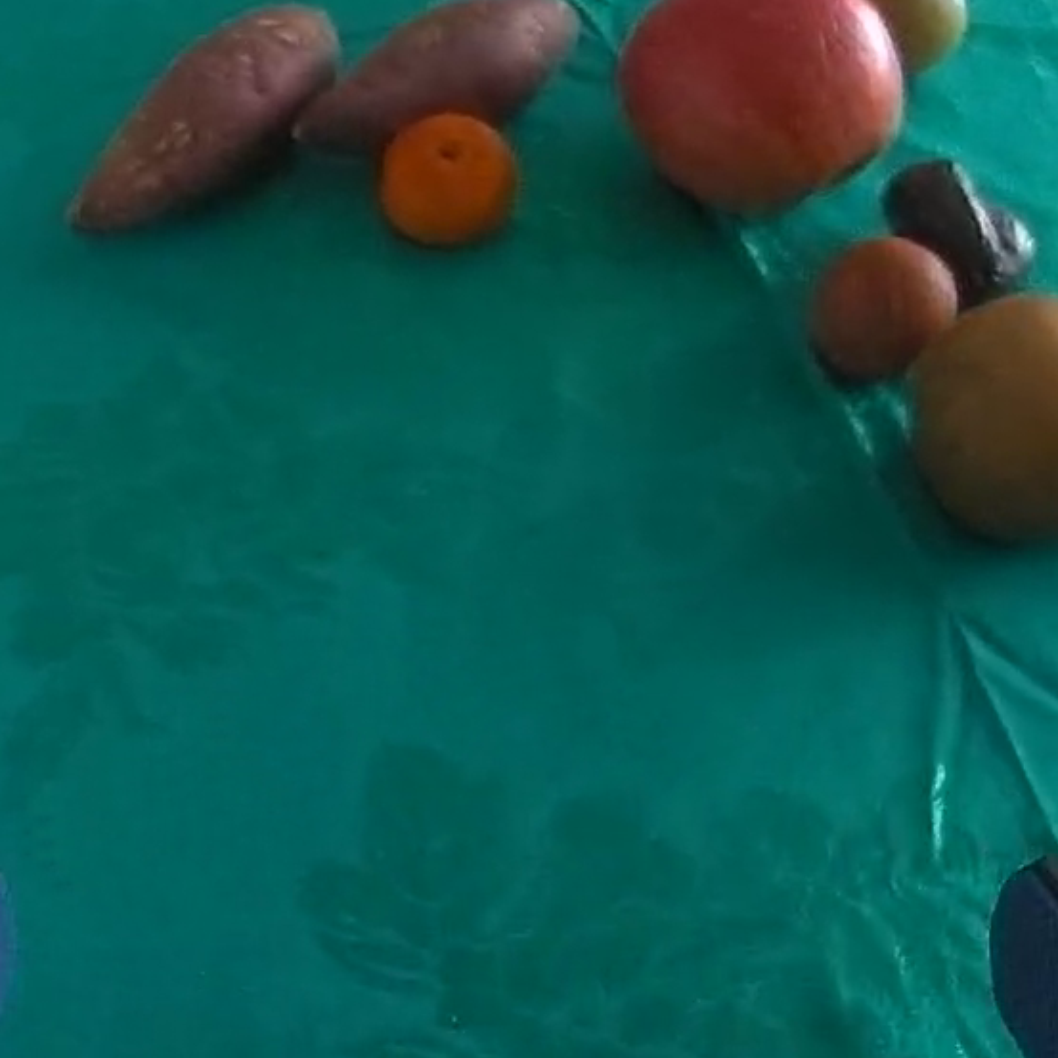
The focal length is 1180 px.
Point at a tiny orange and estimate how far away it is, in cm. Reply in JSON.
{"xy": [452, 176], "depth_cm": 26.8}
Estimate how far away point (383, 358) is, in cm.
26.1
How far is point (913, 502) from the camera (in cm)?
23.2
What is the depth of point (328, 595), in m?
0.22
